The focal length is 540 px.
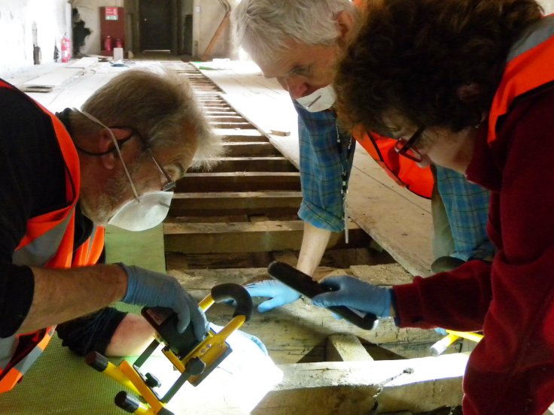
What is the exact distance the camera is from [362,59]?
40.0 inches

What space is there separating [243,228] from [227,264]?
0.31 meters

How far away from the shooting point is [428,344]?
2.31m

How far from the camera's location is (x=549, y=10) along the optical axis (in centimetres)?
427

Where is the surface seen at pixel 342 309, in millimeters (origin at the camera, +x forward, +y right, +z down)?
(1566, 192, 296)

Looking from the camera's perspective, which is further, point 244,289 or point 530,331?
point 244,289

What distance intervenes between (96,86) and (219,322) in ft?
19.0

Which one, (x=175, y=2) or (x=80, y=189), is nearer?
(x=80, y=189)

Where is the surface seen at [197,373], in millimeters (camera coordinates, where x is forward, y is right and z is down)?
(1455, -212, 444)

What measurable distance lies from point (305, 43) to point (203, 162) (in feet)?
1.65

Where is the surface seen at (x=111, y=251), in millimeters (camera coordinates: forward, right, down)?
(2921, -880, 235)

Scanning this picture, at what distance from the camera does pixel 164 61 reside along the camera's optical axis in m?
13.5

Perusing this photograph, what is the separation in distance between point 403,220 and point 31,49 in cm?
787

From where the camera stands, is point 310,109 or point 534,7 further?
point 310,109

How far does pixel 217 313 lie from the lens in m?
2.21

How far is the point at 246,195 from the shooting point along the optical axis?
11.6 ft

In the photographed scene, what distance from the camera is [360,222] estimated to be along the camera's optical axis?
10.0ft

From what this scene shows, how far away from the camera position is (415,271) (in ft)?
7.98

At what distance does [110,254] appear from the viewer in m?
2.88

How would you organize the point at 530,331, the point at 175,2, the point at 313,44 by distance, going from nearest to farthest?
the point at 530,331
the point at 313,44
the point at 175,2

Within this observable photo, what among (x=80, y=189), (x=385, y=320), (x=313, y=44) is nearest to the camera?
(x=80, y=189)

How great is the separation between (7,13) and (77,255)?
6.94m

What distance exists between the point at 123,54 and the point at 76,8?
5.00 ft
